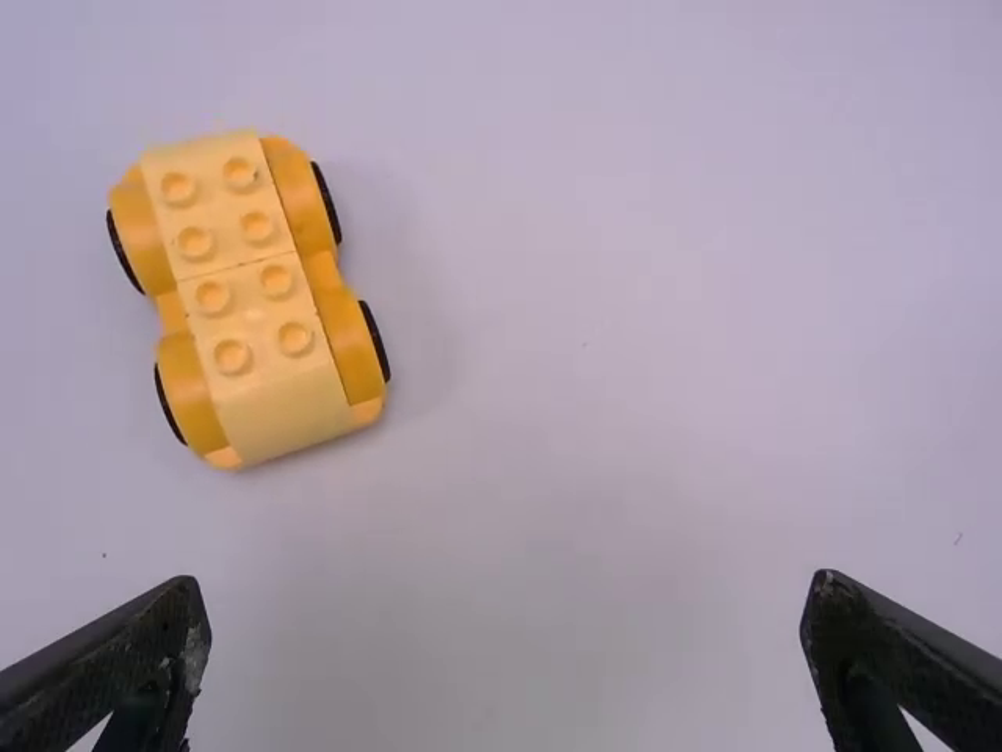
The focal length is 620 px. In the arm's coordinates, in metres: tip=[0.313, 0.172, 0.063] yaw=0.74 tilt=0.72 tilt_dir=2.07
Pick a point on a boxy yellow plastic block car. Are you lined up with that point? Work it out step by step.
Boxy yellow plastic block car: pixel (273, 367)
Going straight down, the gripper lands at: (442, 571)
Gap right in the picture ≈ -0.048 m
Gap up in the picture ≈ 0.053 m
Picture right, in the arm's axes = (cos(yaw), sin(yaw)) = (cos(0.74), sin(0.74)) = (0.738, 0.674)
Picture up, in the arm's axes = (-sin(yaw), cos(yaw)) = (-0.674, 0.738)
Move = gap right × picture right + gap up × picture up = -0.048 × (0.738, 0.674) + 0.053 × (-0.674, 0.738) = (-0.071, 0.007) m
Goal = tip + move = (0.313, 0.172) + (-0.071, 0.007) = (0.242, 0.179) m
Length of the move = √((-0.071)² + 0.007²) = 0.071 m
Lined up (within 0.02 m)? 0.071 ≥ 0.02, so no
